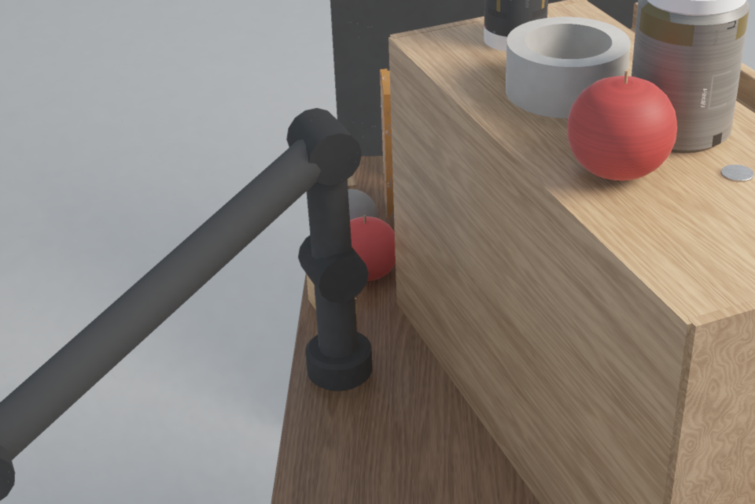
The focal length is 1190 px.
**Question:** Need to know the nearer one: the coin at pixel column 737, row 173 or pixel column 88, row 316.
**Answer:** The coin at pixel column 737, row 173.

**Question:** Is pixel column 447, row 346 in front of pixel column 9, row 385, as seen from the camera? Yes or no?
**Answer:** Yes.

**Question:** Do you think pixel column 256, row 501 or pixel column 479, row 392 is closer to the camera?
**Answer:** Pixel column 479, row 392.

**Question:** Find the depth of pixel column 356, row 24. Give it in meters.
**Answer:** 1.92 m.

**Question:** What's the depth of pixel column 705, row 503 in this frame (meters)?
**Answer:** 0.88 m.

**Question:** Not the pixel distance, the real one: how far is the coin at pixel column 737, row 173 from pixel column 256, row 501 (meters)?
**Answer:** 1.63 m.

